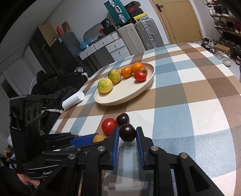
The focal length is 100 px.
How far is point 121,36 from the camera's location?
153.8 centimetres

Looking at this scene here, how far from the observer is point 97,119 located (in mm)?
257

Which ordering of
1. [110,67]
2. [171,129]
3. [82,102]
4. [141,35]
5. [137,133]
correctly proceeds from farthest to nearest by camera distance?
[141,35] > [110,67] > [82,102] > [171,129] > [137,133]

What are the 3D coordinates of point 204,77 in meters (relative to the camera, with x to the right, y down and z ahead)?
(0.205, -0.056, 0.170)

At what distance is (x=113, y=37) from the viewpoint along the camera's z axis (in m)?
1.607

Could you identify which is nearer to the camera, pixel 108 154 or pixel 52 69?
pixel 108 154

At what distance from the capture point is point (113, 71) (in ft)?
1.086

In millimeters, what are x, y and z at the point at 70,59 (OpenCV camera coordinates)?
(-1258, -971, 2060)

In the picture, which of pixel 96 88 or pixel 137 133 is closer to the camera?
pixel 137 133

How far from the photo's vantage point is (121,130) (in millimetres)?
125

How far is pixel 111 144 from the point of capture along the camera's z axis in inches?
3.20

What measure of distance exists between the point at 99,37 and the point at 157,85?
218.9cm

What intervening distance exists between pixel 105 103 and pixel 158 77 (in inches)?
6.55

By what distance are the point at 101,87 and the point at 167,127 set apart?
23.3 cm

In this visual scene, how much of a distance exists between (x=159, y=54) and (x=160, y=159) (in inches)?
18.32

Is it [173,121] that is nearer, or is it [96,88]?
[173,121]

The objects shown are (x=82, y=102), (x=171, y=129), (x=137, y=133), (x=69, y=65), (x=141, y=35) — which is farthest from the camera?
(x=69, y=65)

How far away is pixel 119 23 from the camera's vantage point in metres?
1.413

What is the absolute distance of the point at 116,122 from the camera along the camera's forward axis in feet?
0.617

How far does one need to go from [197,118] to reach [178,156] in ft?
0.329

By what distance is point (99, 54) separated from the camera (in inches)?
93.27

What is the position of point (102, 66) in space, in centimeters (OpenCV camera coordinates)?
(-50.2, -88.3, 261.0)

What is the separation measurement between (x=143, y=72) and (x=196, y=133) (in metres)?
0.226
